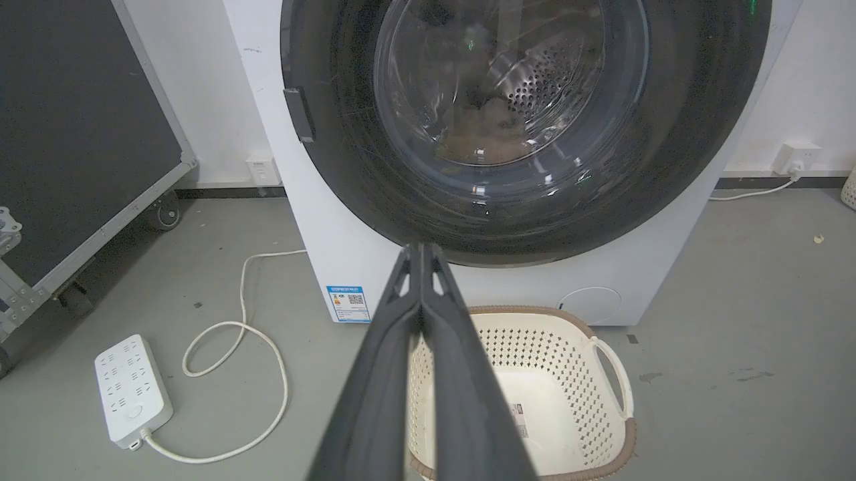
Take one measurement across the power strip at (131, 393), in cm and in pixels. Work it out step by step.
Actual size ≈ 11.1 cm
Edge pixels: (102, 404), (161, 382)
Size in the image = √((161 − 102)² + (404 − 382)²) = 63 px
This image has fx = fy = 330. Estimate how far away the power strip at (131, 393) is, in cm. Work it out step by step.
Distance = focal length × actual size / size in the image = 330 × 11.1 / 63 = 58.1 cm
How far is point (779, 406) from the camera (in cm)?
51.7
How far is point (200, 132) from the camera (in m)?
1.04
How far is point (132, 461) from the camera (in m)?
0.52
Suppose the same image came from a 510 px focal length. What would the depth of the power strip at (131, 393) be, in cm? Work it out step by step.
Distance = focal length × actual size / size in the image = 510 × 11.1 / 63 = 89.9 cm
